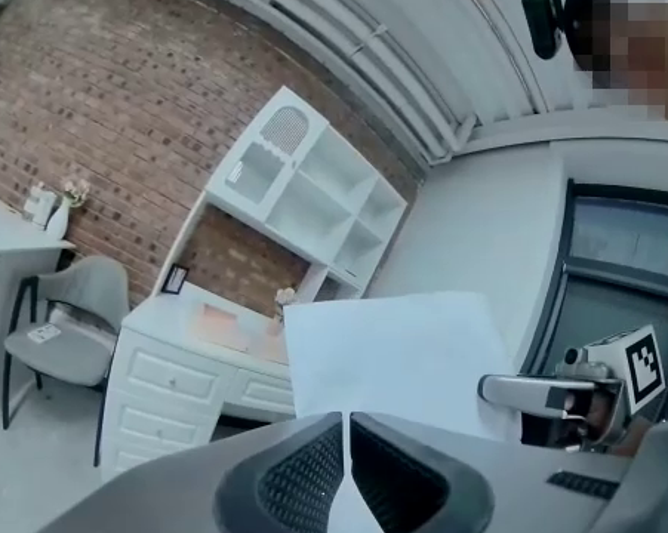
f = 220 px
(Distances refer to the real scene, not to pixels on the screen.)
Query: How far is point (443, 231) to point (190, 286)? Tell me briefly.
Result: Around 166.4cm, point to point.
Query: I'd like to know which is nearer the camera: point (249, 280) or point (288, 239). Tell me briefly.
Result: Point (288, 239) is closer.
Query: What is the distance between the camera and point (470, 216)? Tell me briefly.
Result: Roughly 140.7cm from the viewpoint.
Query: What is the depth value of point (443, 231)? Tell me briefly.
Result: That's 153.0cm.
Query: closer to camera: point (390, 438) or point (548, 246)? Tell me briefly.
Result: Point (390, 438) is nearer the lens.
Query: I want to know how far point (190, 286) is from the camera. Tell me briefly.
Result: I'd say 111.2cm.
